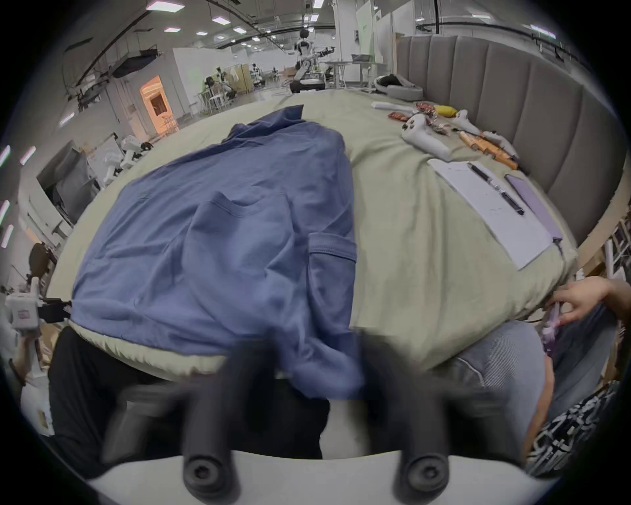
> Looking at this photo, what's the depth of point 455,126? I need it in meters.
0.347
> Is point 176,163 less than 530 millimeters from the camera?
yes
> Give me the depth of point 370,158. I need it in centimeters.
23.8
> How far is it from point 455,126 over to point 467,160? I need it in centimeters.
23.9
